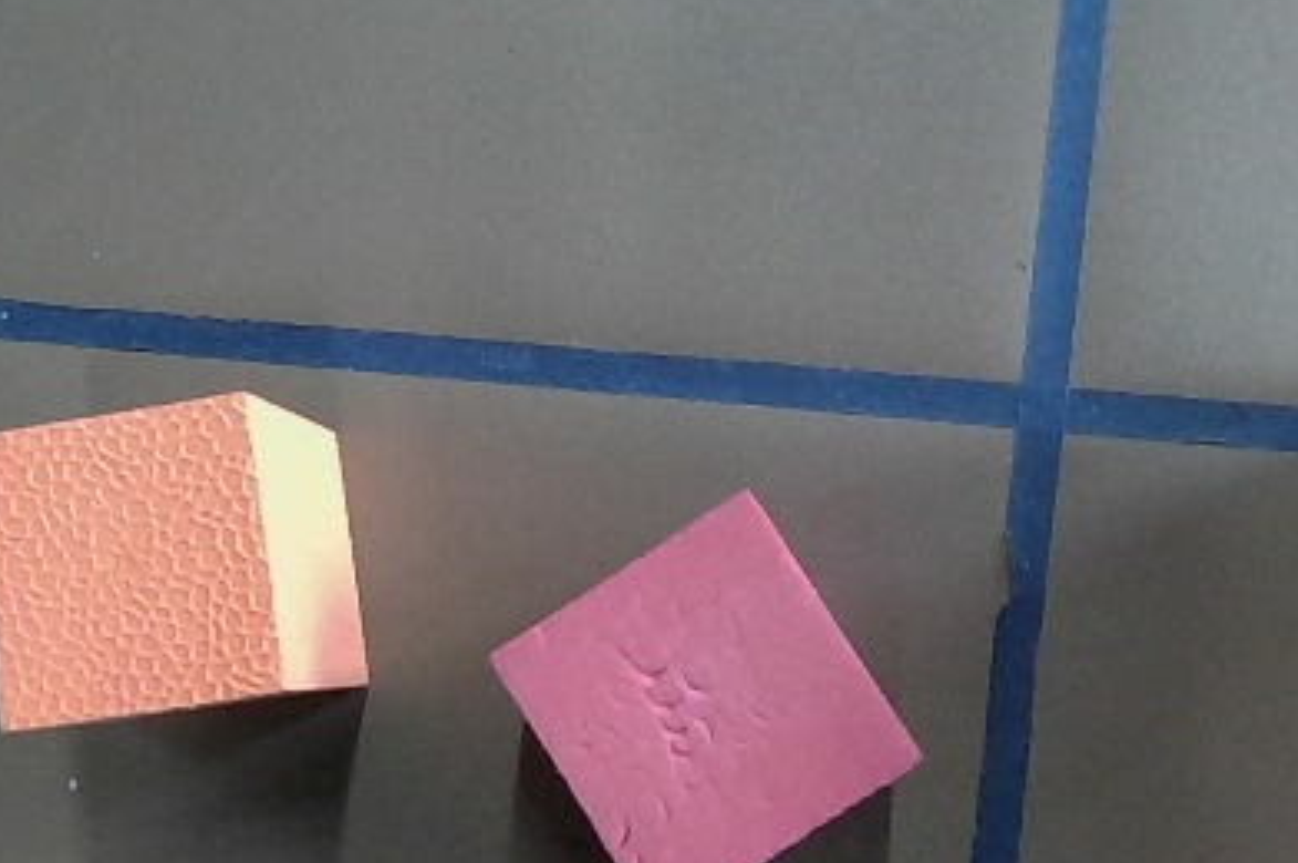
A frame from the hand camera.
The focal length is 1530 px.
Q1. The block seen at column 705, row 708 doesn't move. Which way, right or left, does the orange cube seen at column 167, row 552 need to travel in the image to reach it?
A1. Right.

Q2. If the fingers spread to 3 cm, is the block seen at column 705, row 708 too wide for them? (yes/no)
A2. Yes.

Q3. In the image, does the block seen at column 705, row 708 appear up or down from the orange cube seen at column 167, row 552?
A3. Down.

